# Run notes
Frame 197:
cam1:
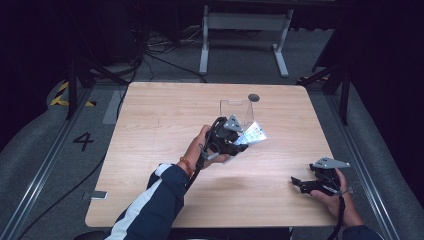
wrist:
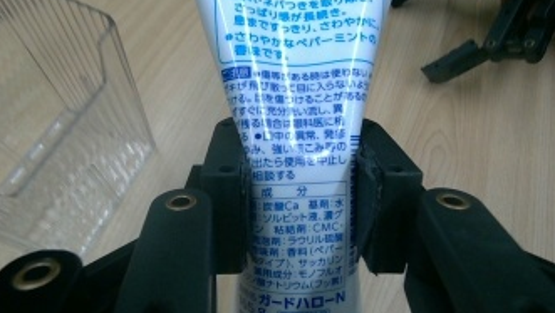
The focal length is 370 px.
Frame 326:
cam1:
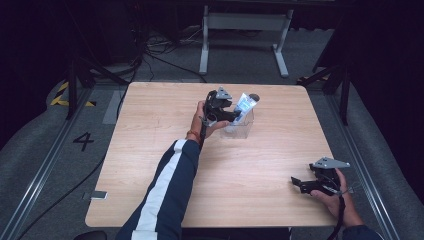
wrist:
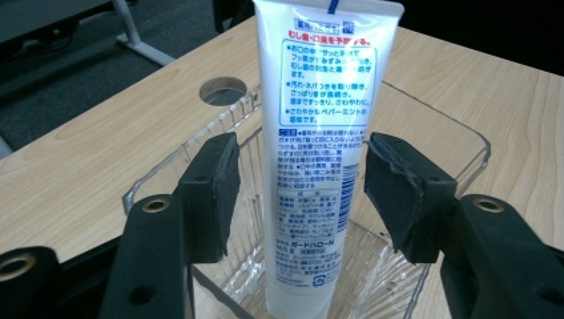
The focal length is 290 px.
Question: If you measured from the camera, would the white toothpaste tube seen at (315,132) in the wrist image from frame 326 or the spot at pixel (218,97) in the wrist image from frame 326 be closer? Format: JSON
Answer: {"value": "white toothpaste tube seen at (315,132) in the wrist image from frame 326"}

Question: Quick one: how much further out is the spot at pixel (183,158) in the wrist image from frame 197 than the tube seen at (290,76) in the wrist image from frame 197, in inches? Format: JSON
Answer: {"value_in": 6.3}

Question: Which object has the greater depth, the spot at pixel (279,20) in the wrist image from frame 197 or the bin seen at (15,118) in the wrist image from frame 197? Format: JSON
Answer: {"value": "bin seen at (15,118) in the wrist image from frame 197"}

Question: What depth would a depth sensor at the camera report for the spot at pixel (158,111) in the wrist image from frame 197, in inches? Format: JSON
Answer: {"value_in": 10.5}

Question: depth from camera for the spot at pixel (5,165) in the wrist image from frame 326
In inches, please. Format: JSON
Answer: {"value_in": 9.4}

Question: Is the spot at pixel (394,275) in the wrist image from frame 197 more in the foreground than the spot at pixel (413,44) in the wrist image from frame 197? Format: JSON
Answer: {"value": true}

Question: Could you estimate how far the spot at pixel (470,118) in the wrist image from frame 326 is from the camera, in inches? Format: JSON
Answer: {"value_in": 11.0}

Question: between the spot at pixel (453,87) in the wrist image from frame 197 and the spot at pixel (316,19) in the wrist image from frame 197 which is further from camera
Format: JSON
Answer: {"value": "spot at pixel (453,87) in the wrist image from frame 197"}

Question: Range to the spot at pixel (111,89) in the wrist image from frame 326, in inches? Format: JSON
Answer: {"value_in": 51.0}

